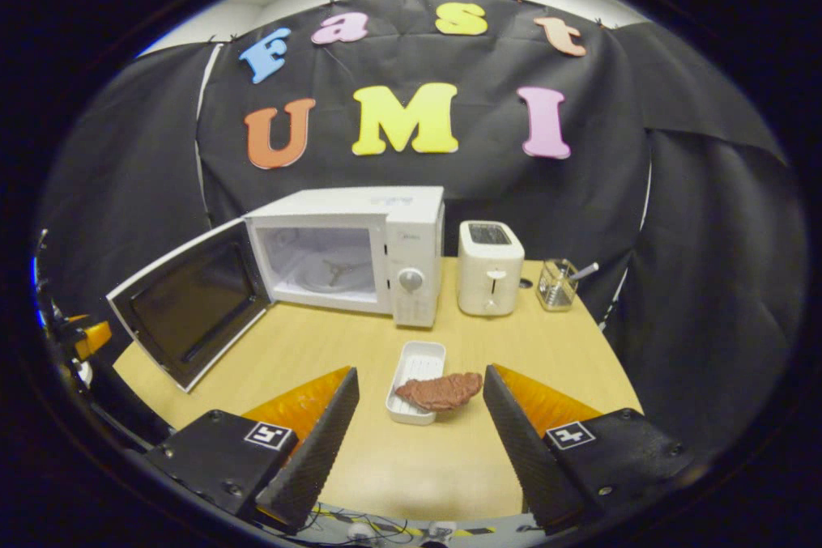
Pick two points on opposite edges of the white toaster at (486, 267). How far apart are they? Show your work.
True span ≈ 12.8 cm
Edges: (458, 266), (520, 270)
Span in pixels = √((520 − 458)² + (270 − 266)²) = 62 px
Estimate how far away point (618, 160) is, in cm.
62.9
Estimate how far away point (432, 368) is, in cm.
40.1
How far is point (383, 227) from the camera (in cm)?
43.2
